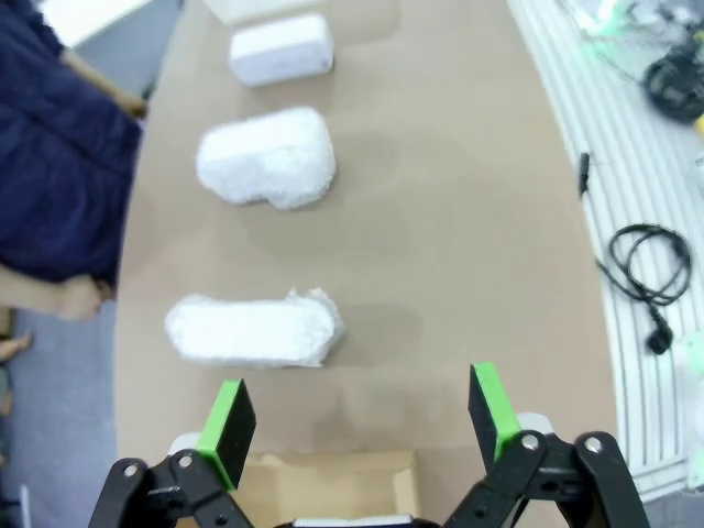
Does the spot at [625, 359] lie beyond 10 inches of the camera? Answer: yes
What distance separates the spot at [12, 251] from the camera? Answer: approx. 18.2 inches
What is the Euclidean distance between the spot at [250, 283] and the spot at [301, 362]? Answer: approx. 5.7 inches
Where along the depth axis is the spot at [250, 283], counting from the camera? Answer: approx. 17.7 inches
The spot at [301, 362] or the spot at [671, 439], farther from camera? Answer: the spot at [671, 439]
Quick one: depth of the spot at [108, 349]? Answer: approx. 61.8 inches
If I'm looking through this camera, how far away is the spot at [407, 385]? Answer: approx. 15.2 inches
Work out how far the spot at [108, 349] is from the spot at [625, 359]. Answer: approx. 74.4 inches
